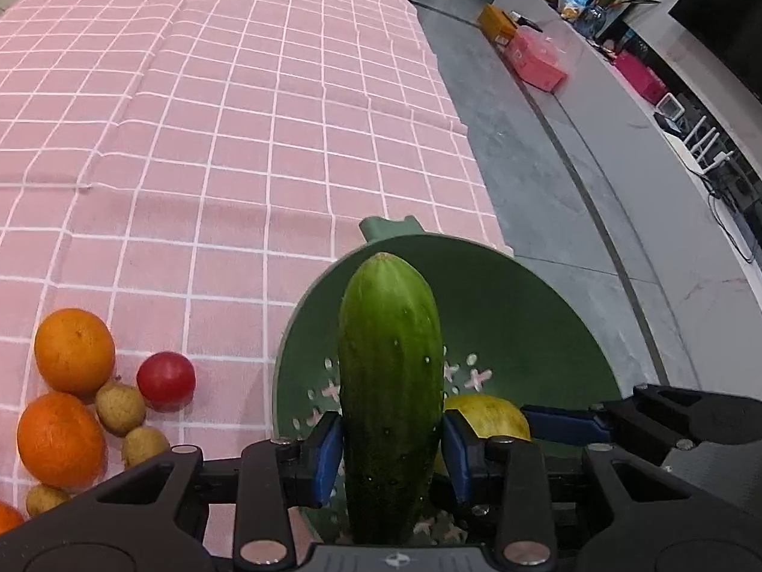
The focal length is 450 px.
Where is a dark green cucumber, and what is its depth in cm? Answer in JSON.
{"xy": [391, 371], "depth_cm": 11.9}
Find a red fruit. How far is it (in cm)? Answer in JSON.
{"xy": [166, 382], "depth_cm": 19.3}
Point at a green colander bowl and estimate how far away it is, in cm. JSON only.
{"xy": [526, 310], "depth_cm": 26.1}
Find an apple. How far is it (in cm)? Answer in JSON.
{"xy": [490, 416], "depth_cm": 21.2}
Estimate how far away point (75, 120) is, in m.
0.261
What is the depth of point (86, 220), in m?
0.232
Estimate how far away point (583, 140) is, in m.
1.634
